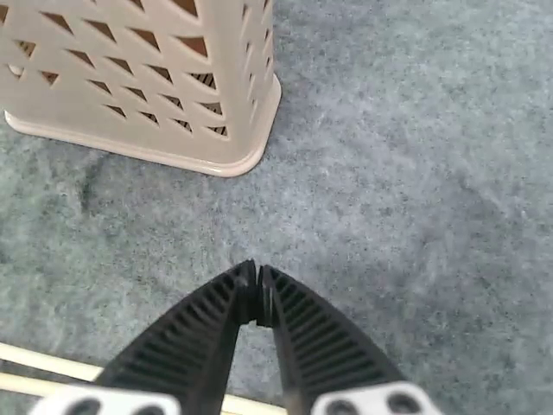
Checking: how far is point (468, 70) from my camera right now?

23.5 centimeters

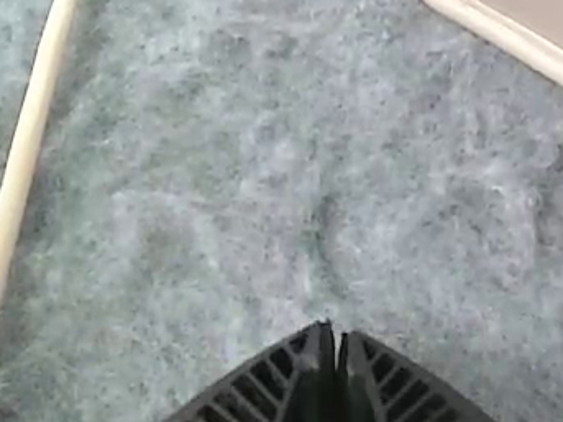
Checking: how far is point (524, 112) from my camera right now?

16.3 centimeters

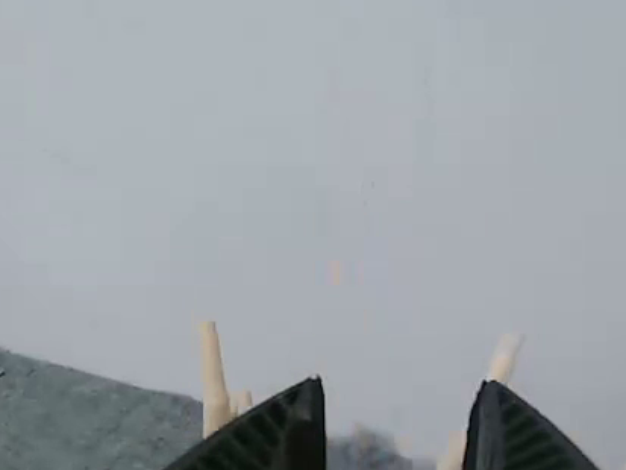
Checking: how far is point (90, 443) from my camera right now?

51.7 centimeters

